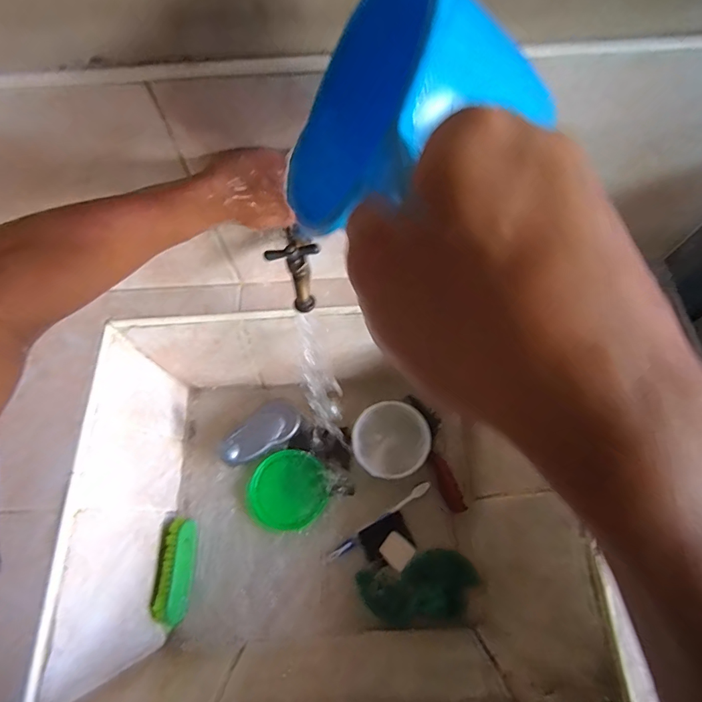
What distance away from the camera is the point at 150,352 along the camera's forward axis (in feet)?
2.167

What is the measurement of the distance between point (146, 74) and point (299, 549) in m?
0.593

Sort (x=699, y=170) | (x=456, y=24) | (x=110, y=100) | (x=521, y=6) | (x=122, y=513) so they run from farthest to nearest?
(x=122, y=513) → (x=699, y=170) → (x=110, y=100) → (x=521, y=6) → (x=456, y=24)

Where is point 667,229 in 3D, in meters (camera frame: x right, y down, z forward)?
(0.413, -0.158, 0.549)

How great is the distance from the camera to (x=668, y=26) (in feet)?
1.073

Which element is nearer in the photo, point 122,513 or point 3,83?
point 3,83

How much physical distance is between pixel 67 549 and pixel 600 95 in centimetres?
71.2

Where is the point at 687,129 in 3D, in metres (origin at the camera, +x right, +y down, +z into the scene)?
(0.323, -0.213, 0.404)

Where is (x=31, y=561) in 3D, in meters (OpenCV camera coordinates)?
(-0.357, 0.235, 0.470)

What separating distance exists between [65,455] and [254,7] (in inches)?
20.38

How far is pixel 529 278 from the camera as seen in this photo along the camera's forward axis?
80 millimetres

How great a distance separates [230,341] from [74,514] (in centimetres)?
28.9

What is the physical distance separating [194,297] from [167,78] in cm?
30.9

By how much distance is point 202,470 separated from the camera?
2.206 ft

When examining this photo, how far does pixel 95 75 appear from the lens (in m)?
0.336

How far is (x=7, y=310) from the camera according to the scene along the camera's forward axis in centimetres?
22.7

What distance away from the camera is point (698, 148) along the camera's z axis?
1.402 ft

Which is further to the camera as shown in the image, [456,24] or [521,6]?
[521,6]

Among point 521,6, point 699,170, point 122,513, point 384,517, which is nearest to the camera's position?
point 521,6

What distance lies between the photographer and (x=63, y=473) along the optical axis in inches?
20.05

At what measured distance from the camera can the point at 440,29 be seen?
0.172 m

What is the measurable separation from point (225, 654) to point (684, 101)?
780 mm
